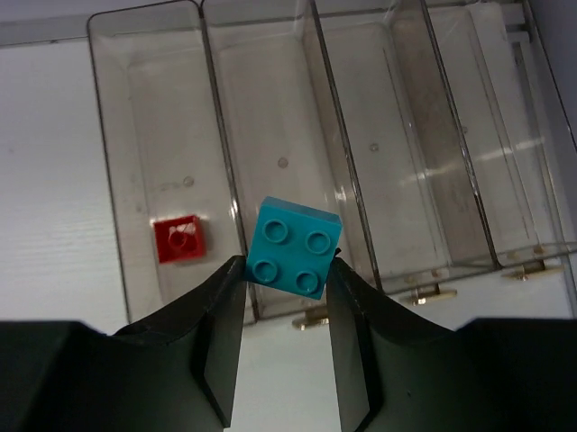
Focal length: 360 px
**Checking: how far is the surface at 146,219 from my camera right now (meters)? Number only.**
0.285

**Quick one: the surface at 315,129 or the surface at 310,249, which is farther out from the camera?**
surface at 315,129

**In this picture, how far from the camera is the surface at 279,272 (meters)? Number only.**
0.131

